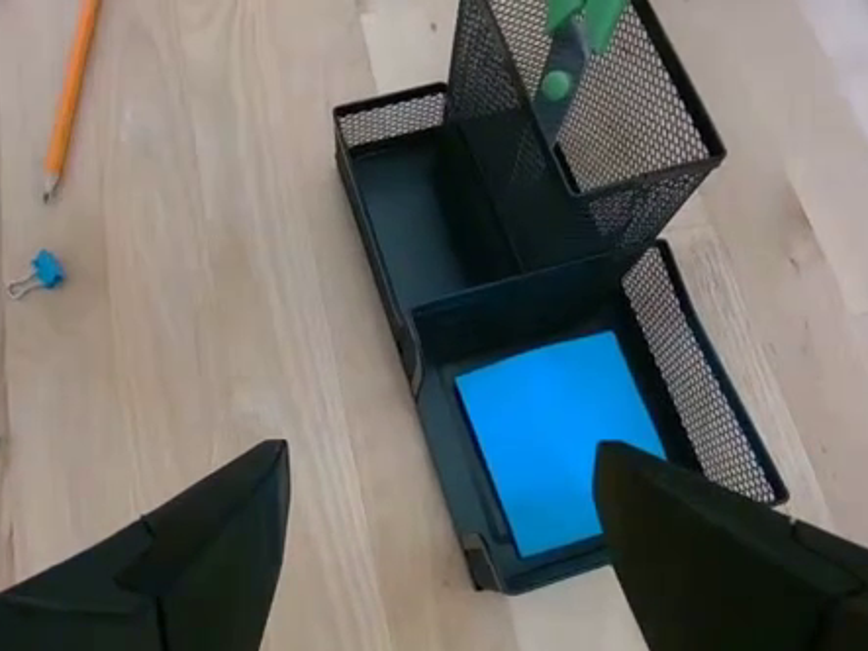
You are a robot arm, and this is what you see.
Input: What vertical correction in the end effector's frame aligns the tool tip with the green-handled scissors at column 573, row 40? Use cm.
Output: Up 8.2 centimetres.
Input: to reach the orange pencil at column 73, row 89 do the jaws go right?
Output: No.
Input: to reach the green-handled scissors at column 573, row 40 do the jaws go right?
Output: Yes.
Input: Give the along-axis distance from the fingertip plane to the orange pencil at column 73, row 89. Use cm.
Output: 24.0 centimetres.
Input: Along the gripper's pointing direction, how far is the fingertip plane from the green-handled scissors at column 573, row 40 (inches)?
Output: 6.2 inches.
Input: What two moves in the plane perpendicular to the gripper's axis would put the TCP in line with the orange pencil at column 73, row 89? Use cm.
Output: Left 16.2 centimetres and up 7.0 centimetres.
